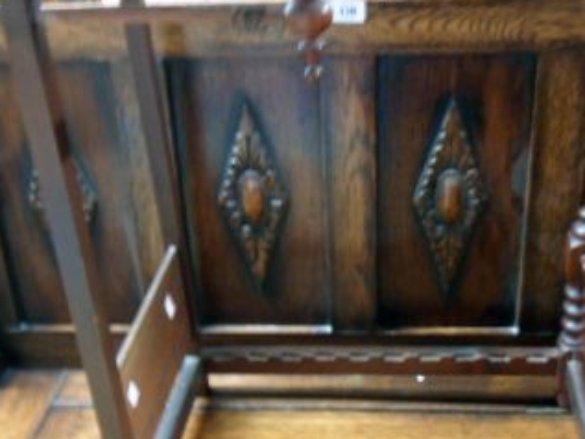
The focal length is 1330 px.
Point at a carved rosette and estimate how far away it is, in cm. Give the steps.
Pixel: (449, 196)
Opposite edges: (447, 296), (453, 98)
Size in the image = sqrt((453 - 447)^2 + (296 - 98)^2) = 198 px
Physical size: about 22.9 cm
Depth = focal length * physical size / size in the image = 1330 * 22.9 / 198 = 153.8 cm
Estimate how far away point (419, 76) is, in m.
1.48
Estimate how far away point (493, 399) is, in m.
1.61
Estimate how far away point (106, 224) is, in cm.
160.7
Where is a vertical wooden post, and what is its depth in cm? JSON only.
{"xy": [74, 248], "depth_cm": 120.7}
